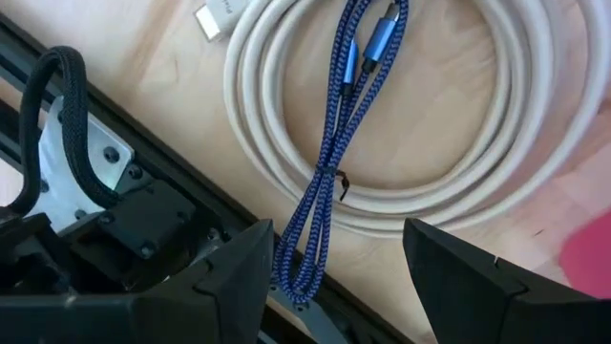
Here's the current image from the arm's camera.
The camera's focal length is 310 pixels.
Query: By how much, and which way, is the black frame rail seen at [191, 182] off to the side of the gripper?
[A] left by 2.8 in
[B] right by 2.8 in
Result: A
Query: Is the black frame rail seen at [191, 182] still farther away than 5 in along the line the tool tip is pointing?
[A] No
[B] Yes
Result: A
